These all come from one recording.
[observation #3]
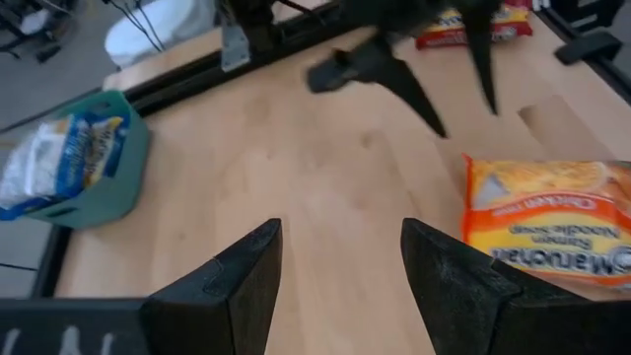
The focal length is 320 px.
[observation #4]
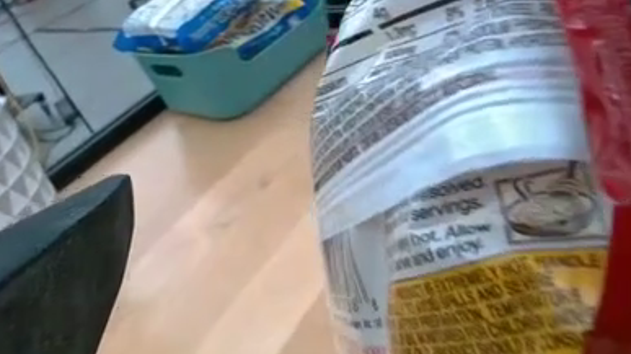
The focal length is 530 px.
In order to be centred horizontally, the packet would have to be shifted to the right.
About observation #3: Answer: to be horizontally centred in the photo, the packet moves left.
